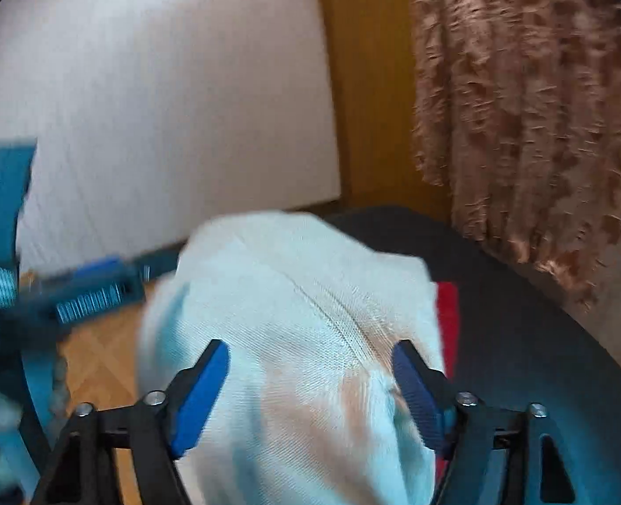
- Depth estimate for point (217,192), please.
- The z-distance from the camera to point (217,192) is 127.4 centimeters.
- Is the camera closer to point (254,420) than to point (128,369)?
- yes
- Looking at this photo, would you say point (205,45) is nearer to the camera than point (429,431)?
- no
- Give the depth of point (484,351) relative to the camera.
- From the lens, point (484,351) is about 29.4 centimeters away.
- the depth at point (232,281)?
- The range from the camera to point (232,281) is 20.9 centimeters.
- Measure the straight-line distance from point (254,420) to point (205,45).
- Measured point to point, point (254,420) and point (205,45) are 129.6 centimeters apart.
